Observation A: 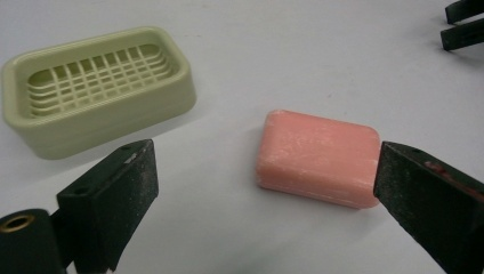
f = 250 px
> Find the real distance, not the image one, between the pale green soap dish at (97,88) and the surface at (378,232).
about 22.1 centimetres
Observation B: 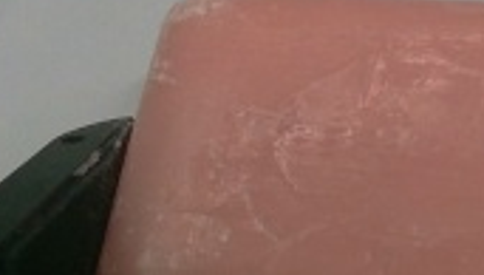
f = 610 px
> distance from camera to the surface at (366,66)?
about 7.4 centimetres
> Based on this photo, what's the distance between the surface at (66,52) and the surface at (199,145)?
about 6.2 centimetres
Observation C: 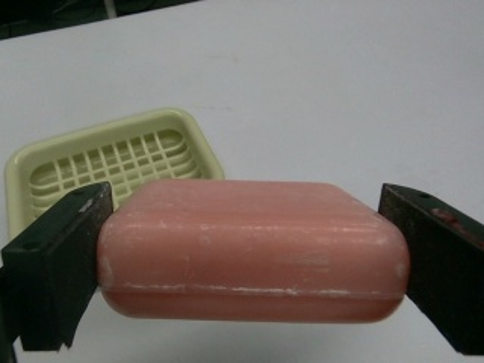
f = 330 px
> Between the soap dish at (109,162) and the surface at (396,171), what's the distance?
about 20.6 centimetres
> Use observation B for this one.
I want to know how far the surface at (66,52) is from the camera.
about 12.6 centimetres
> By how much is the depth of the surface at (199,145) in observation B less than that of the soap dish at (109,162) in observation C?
14.1 centimetres
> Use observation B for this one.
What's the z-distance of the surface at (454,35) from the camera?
about 7.4 centimetres
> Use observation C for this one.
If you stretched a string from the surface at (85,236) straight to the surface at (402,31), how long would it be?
about 40.9 centimetres
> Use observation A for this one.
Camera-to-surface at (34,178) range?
about 16.0 centimetres
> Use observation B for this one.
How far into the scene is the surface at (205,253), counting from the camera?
about 7.0 centimetres
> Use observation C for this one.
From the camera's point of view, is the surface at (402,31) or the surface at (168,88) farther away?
the surface at (402,31)
